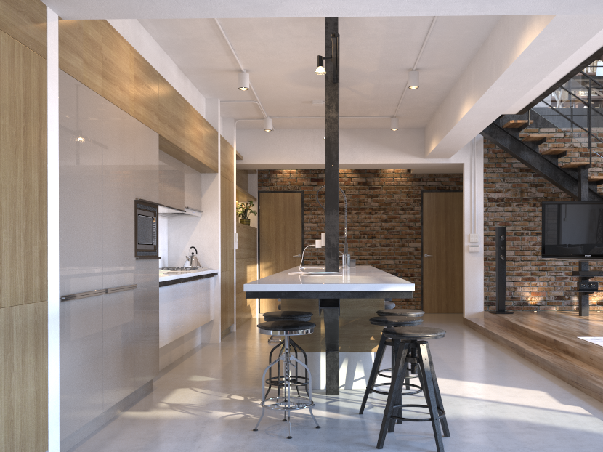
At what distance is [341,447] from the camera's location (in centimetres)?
345

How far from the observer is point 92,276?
12.2 ft

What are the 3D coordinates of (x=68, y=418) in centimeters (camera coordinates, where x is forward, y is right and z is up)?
(335, -121, -100)

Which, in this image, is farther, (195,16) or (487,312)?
(487,312)

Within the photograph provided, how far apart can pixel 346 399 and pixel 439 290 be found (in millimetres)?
6763

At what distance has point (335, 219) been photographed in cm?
478

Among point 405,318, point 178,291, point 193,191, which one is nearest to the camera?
point 405,318

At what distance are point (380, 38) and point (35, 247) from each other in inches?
139

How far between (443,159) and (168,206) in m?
4.75

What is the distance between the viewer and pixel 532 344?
258 inches

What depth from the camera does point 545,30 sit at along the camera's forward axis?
398 centimetres

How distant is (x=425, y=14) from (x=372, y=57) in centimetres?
279

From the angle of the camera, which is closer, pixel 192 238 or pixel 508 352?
pixel 508 352

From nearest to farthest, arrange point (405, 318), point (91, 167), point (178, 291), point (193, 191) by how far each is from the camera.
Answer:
point (91, 167), point (405, 318), point (178, 291), point (193, 191)

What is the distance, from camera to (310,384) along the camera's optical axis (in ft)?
12.6

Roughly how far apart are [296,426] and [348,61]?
143 inches

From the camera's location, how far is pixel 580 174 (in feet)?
27.8

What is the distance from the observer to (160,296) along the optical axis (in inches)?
208

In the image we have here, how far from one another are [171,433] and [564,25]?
3374 mm

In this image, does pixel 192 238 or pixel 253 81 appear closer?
pixel 253 81

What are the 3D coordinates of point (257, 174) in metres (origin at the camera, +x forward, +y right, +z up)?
(11.28, -0.76, 0.89)

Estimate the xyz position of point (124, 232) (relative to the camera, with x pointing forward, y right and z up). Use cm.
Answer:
(428, -116, -5)

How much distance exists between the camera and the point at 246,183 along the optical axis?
11040mm
